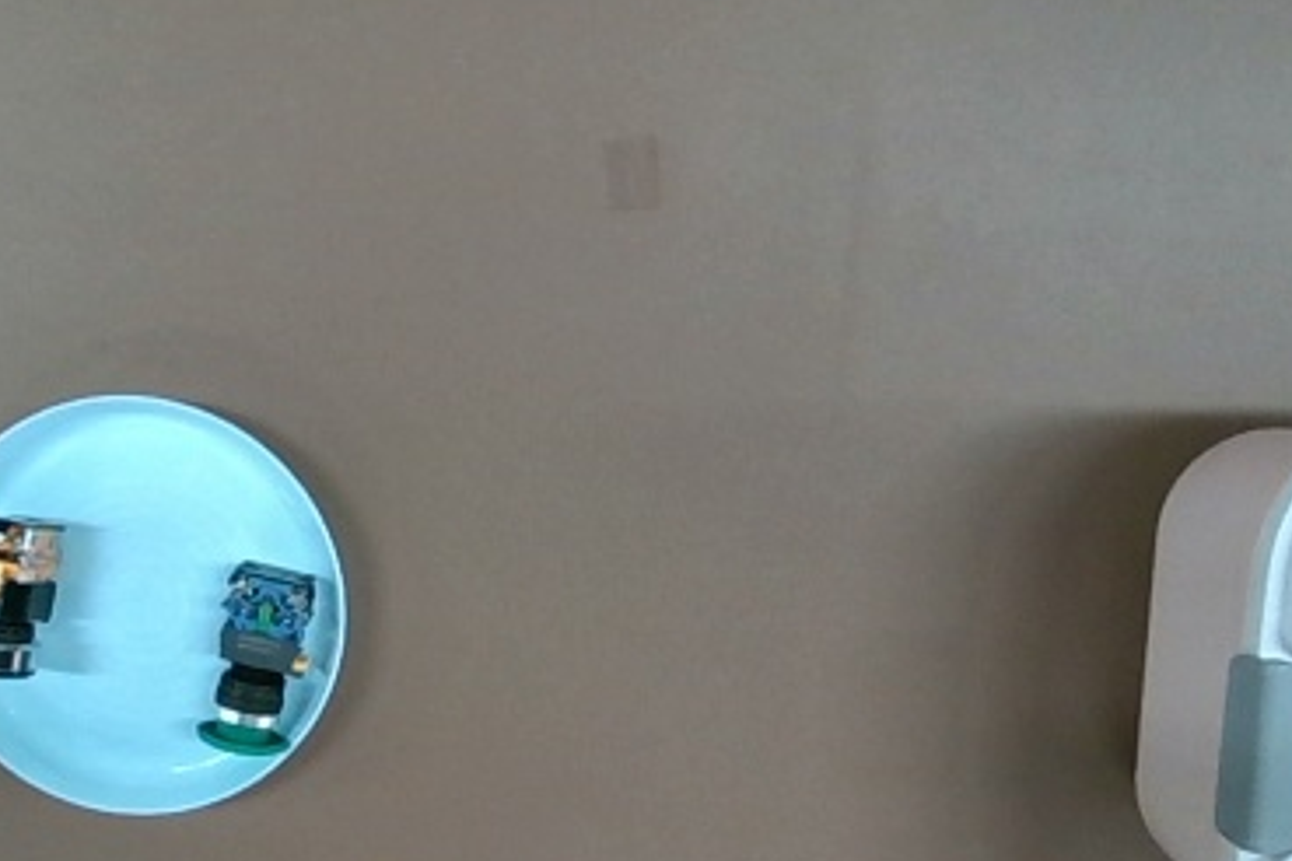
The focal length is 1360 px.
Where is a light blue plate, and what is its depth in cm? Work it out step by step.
Position in the image: (162, 491)
Opposite edges: (133, 397), (133, 813)
Span in pixels = 813 - 397 = 416 px
Actual span ~ 18.3 cm
Depth = focal length * actual span / span in pixels = 1360 * 18.3 / 416 = 59.8 cm
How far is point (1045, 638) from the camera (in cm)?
58.7
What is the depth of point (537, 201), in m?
0.565
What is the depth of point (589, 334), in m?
0.573
